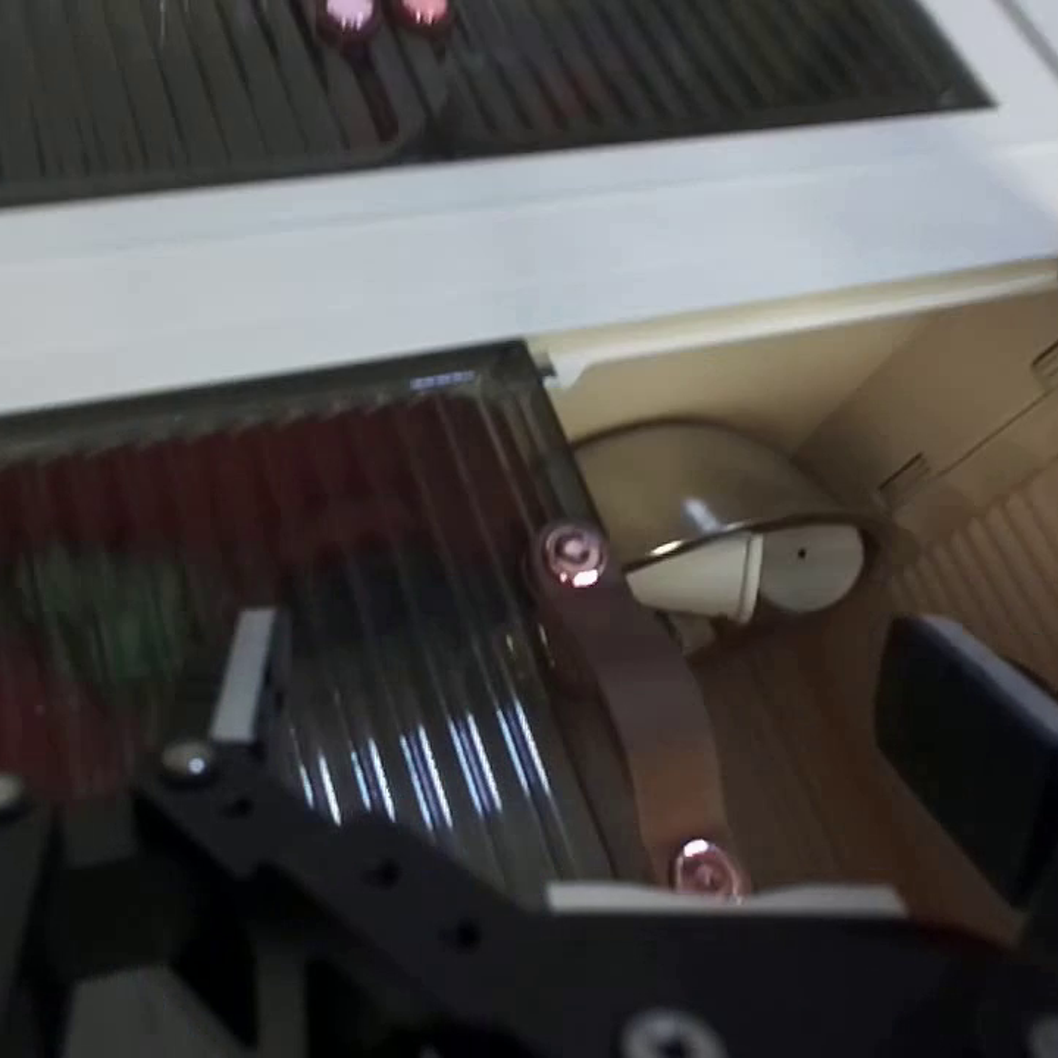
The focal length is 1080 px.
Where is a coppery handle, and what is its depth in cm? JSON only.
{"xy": [639, 732], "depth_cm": 23.7}
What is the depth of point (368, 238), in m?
0.300
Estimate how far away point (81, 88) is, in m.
0.318
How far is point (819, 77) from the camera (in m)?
0.360
